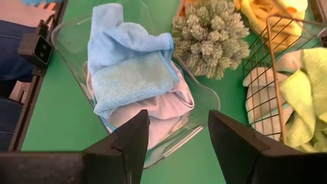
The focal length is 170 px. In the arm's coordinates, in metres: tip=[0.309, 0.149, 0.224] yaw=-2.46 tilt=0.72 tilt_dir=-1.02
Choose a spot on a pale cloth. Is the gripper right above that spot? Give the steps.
Pale cloth: pixel (166, 109)
Spot straight below the gripper: (155, 142)
Offset right in the image ≈ 0.014 m
Offset up in the image ≈ 0.052 m
Image right, in the arm's axes = (cos(yaw), sin(yaw)) = (cos(-2.46), sin(-2.46)) = (-0.777, -0.630)
Image up, in the arm's axes = (-sin(yaw), cos(yaw)) = (0.630, -0.777)
Move = offset right × image right + offset up × image up = 0.014 × (-0.777, -0.630) + 0.052 × (0.630, -0.777) = (0.022, -0.049) m
New position = tip + move = (0.309, 0.149) + (0.022, -0.049) = (0.331, 0.100) m
Distance to move = √(0.022² + (-0.049)²) = 0.054 m
Lined up (within 0.02 m)? 0.054 ≥ 0.02, so no
